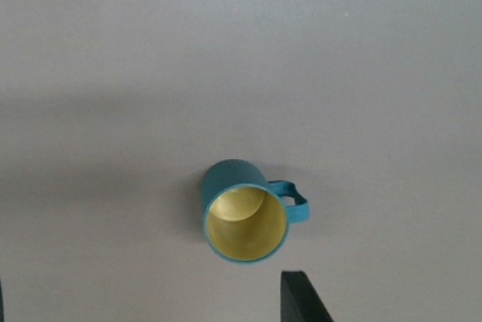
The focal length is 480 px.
L/R of the cup w.r.t. gripper: right
the cup along-axis offset from the gripper tips: 35.9 centimeters
